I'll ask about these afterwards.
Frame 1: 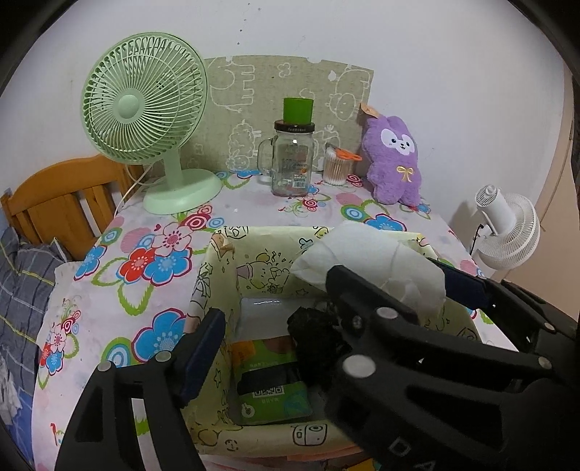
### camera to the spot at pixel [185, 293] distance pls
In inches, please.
9.5 in

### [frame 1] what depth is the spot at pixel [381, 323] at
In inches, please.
2.5 in

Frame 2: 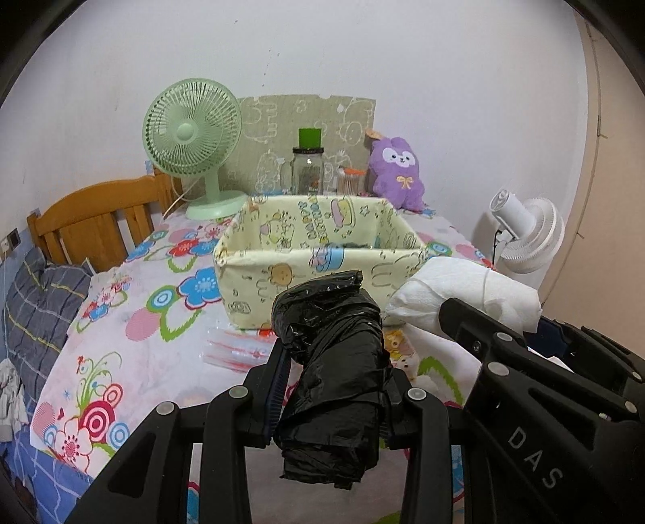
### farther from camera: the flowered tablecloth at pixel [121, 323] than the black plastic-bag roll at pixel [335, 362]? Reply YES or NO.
YES

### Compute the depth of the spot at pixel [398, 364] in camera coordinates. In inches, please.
8.0 in

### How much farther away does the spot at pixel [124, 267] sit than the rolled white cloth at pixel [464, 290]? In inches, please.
9.3 in

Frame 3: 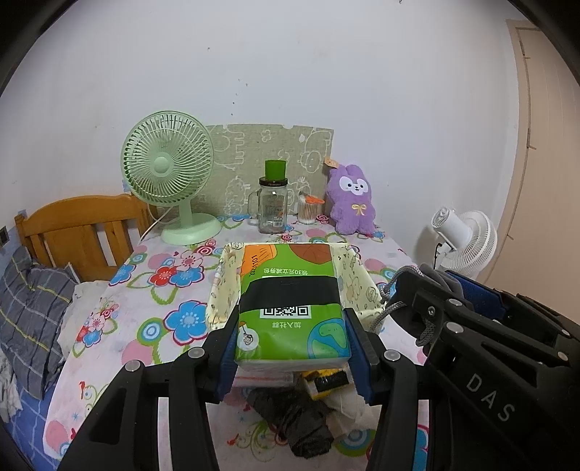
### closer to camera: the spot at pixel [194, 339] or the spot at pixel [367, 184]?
the spot at pixel [194, 339]

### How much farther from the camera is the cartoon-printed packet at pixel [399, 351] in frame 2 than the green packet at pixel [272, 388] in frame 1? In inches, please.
2.8 in

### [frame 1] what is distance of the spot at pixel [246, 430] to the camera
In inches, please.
3.0 in

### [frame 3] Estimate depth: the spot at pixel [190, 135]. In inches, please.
14.3 in

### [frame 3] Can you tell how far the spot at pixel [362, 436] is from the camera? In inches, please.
6.9 in

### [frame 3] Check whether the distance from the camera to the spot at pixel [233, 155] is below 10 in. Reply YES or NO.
NO

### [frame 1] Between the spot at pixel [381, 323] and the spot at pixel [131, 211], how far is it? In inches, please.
18.8 in

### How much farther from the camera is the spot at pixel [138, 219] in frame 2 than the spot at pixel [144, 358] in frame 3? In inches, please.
15.0 in

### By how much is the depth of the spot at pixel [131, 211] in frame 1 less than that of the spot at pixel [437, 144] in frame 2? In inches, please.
9.9 in

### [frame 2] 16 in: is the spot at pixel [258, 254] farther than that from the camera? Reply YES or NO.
NO

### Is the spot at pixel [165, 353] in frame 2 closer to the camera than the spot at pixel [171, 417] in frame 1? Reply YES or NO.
NO

